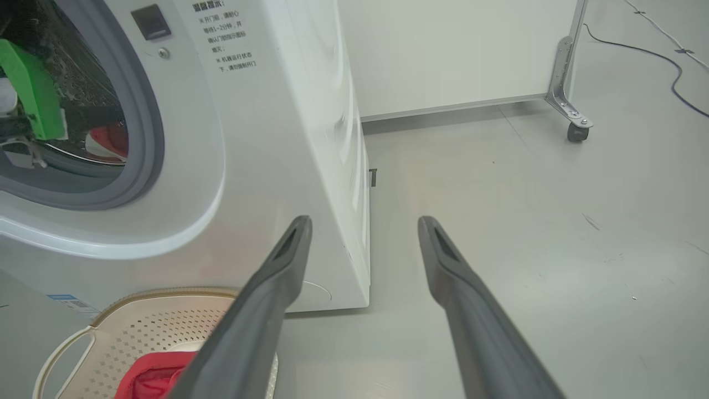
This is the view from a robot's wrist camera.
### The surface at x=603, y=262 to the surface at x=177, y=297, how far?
24.1 inches

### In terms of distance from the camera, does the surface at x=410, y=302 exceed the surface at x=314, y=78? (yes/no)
yes

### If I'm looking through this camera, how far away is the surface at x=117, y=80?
7.6 inches

